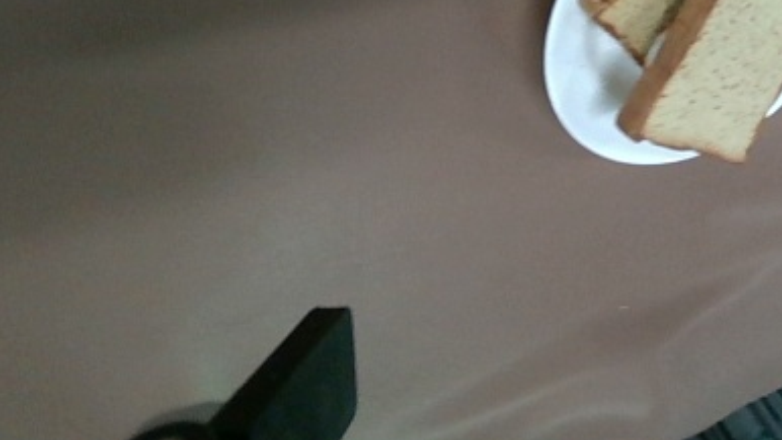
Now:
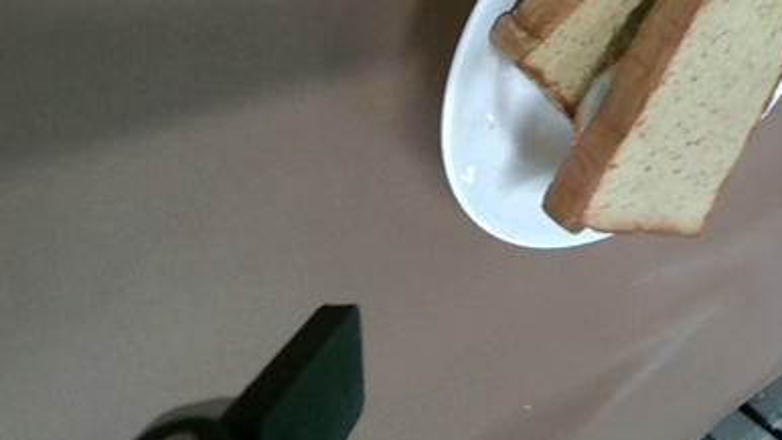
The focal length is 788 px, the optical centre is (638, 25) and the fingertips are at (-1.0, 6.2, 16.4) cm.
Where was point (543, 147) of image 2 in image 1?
[623, 87]
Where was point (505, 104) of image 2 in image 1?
[594, 53]
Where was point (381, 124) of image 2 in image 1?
[503, 54]
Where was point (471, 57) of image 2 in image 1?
[564, 13]
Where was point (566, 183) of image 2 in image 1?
[631, 107]
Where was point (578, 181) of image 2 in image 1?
[638, 105]
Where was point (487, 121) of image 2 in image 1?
[579, 62]
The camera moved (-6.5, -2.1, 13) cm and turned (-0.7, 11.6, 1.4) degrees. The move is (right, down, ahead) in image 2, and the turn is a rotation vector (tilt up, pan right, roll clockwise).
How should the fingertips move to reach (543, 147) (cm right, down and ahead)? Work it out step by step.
Match in image 1: (623, 87)
Lens distortion: small
Corrected for the turn = (623, 87) rotated by (0.7, -11.6, -1.4) degrees = (462, 81)
Shift in x = 462 - 543 = -81 px
Pixels from centre = 462 - 638 = -176 px
Depth = (focal length * move right - pixels from centre * move ahead) / shift = (788 * (-6.5) - (-176) * 13) / (-81) = (-5122 - (-2288)) / (-81) = -2834 / (-81) = 35.0 cm
Right of the camera = (x - centre x) * depth / focal length = (543 - 638) * 35.0 / 788 = -4.2 cm
Down from the camera = (y - centre y) * depth / focal length = (147 - 25) * 35.0 / 788 = 5.4 cm
Offset = (right, down, depth) - fingertips = (-4.2, 5.4, 35.0) - (-1.0, 6.2, 16.4) = (-3.2, -0.8, 18.6) cm
Is that point where the fingertips would close? no
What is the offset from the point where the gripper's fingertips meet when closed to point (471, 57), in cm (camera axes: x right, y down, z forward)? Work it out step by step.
Match in image 1: (564, 13)
Lens distortion: small
Corrected for the turn = (564, 13) rotated by (0.7, -11.6, -1.4) degrees = (397, 7)
Shift in x = 397 - 471 = -74 px
Pixels from centre = 397 - 638 = -241 px
Depth = (focal length * move right - pixels from centre * move ahead) / shift = (788 * (-6.5) - (-241) * 13) / (-74) = (-5122 - (-3133)) / (-74) = -1989 / (-74) = 26.9 cm
Right of the camera = (x - centre x) * depth / focal length = (471 - 638) * 26.9 / 788 = -5.7 cm
Down from the camera = (y - centre y) * depth / focal length = (57 - 25) * 26.9 / 788 = 1.1 cm
Offset = (right, down, depth) - fingertips = (-5.7, 1.1, 26.9) - (-1.0, 6.2, 16.4) = (-4.7, -5.1, 10.5) cm
Is that point where the fingertips would close? no
